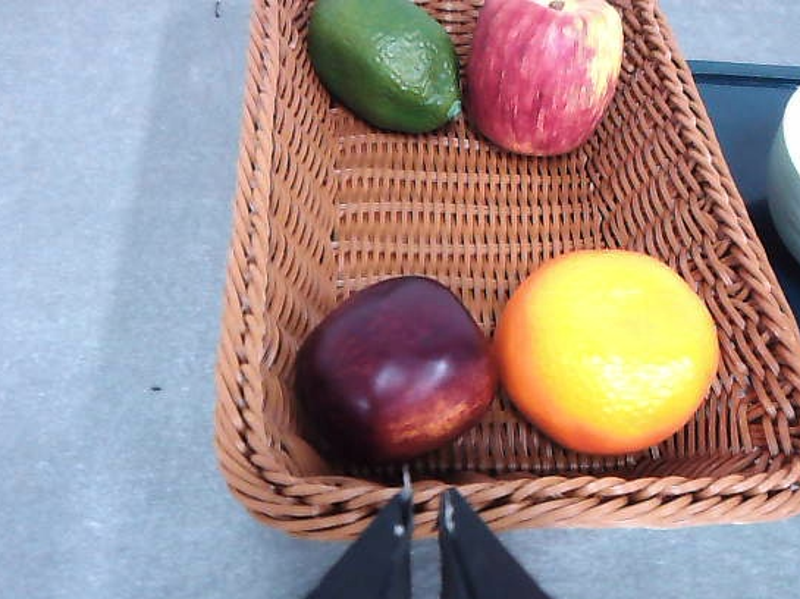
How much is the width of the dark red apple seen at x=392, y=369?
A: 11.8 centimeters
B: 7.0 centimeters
B: 7.0 centimeters
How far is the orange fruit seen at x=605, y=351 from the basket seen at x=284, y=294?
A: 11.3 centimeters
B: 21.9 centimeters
A: 11.3 centimeters
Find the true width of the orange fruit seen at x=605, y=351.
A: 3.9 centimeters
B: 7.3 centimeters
B: 7.3 centimeters
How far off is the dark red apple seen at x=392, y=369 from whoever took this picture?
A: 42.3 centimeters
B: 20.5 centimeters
B: 20.5 centimeters
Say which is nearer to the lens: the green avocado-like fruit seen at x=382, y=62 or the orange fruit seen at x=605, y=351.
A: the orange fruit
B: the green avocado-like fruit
A: the orange fruit
